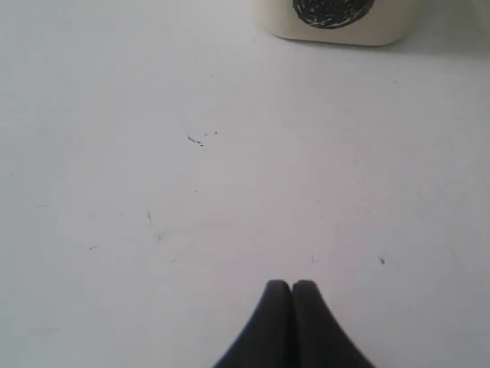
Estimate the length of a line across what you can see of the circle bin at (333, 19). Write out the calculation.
Physical span ≈ 14.2 cm
Edges: (256, 22), (413, 22)
Apparent span = 413 - 256 = 157 px
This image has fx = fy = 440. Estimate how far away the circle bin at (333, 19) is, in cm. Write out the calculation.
Distance = focal length · physical span / apparent span = 440 · 14.2 / 157 = 39.8 cm
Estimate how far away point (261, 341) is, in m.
0.085
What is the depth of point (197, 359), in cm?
20.5
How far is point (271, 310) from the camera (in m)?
0.097
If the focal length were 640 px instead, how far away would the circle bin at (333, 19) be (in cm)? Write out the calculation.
Distance = focal length · physical span / apparent span = 640 · 14.2 / 157 = 57.9 cm
